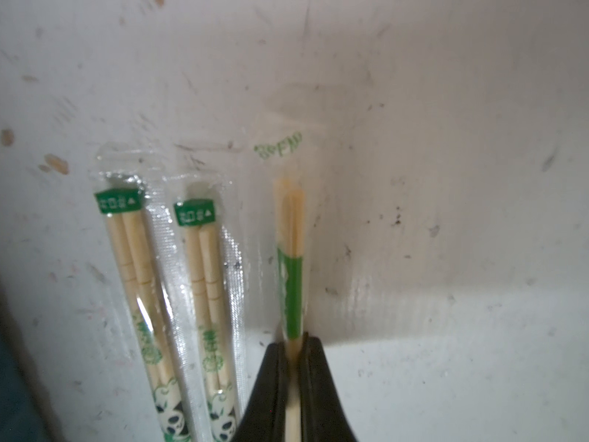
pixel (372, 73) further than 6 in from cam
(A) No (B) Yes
A
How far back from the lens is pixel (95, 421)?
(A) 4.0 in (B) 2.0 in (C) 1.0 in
A
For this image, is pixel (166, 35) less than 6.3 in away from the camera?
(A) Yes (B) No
A
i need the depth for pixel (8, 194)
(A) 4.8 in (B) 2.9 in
B
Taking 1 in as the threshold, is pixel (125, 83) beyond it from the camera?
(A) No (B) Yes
B
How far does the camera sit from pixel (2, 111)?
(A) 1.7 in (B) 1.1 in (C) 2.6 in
C
